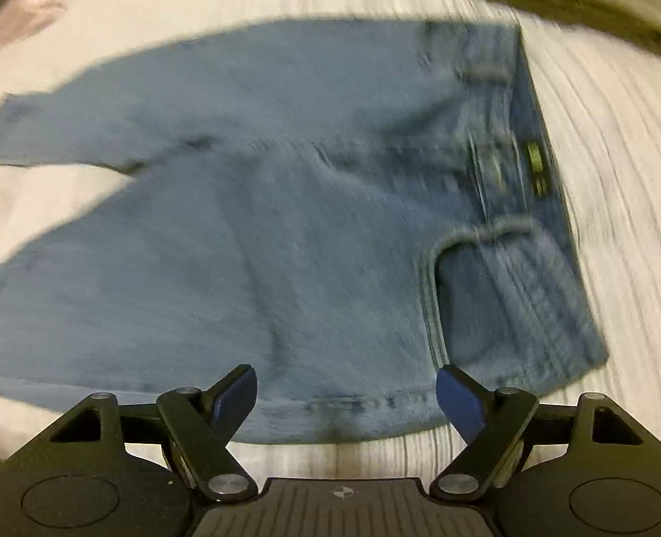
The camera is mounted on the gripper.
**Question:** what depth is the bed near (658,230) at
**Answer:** The bed near (658,230) sits about 9 inches away.

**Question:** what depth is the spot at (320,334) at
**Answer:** The spot at (320,334) sits about 10 inches away.

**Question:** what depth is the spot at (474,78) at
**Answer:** The spot at (474,78) sits about 12 inches away.

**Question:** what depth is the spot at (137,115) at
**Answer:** The spot at (137,115) sits about 15 inches away.

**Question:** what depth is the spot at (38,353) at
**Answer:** The spot at (38,353) sits about 11 inches away.

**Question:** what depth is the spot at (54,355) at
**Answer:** The spot at (54,355) sits about 11 inches away.

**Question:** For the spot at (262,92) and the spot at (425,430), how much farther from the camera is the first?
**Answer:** I'd say 5 inches.

